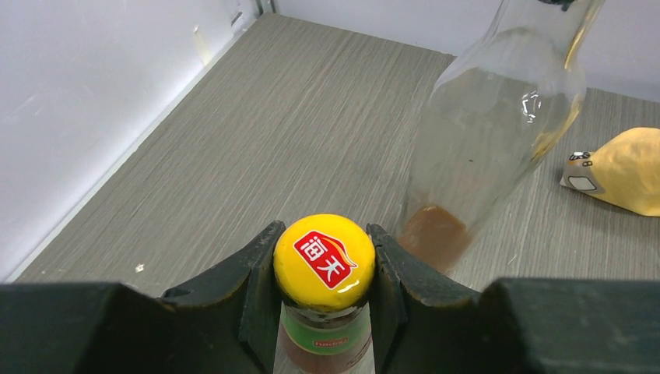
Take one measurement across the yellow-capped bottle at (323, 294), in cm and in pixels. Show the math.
True span ≈ 2.5 cm
Edges: (284, 294), (366, 294)
Span in the image = 366 - 284 = 82 px
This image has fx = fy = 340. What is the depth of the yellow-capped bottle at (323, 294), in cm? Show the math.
Distance = focal length · true span / span in the image = 340 · 2.5 / 82 = 10.4 cm
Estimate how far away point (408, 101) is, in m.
0.394
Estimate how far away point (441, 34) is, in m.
0.450
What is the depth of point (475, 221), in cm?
18.9
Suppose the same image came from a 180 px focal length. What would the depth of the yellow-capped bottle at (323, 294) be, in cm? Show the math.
Distance = focal length · true span / span in the image = 180 · 2.5 / 82 = 5.5 cm
